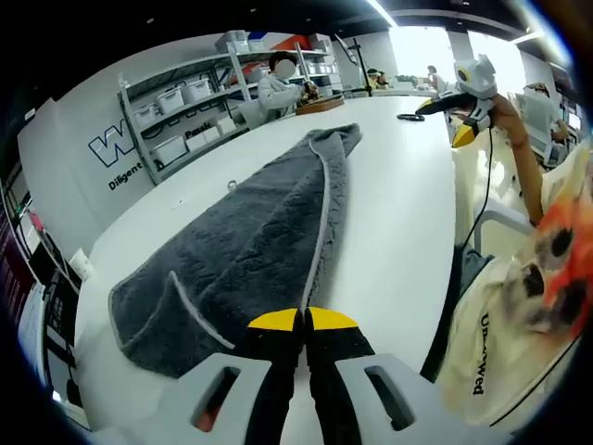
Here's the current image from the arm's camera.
Distance from camera to the spot at (395, 89) minus distance to the spot at (268, 83): what is it?
Options: 115.3 centimeters | 200.0 centimeters | 347.0 centimeters

115.3 centimeters

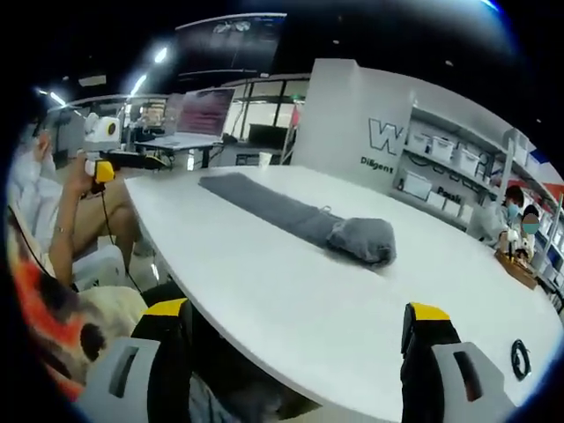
Distance from camera to the spot at (302, 135) minus distance to the spot at (396, 144): what is it?
Options: 62.2 centimeters | 29.9 centimeters | 14.4 centimeters | 6.9 centimeters

62.2 centimeters

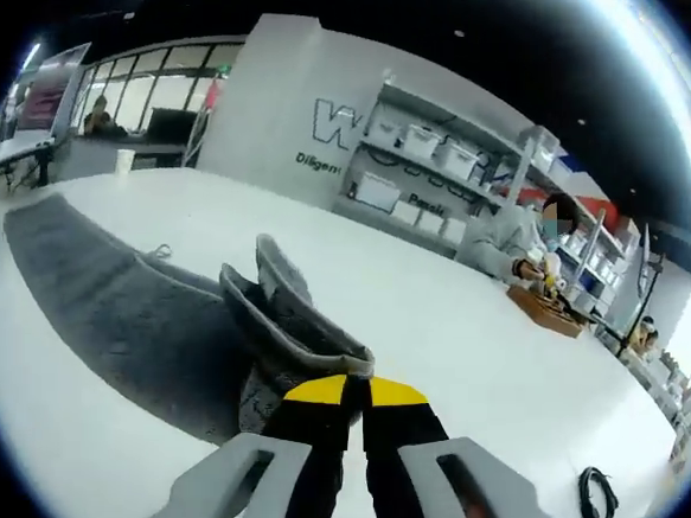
Distance from camera to the spot at (408, 180) minus distance to the spot at (235, 240): what is it?
Options: 206.0 centimeters | 325.4 centimeters | 130.3 centimeters

206.0 centimeters

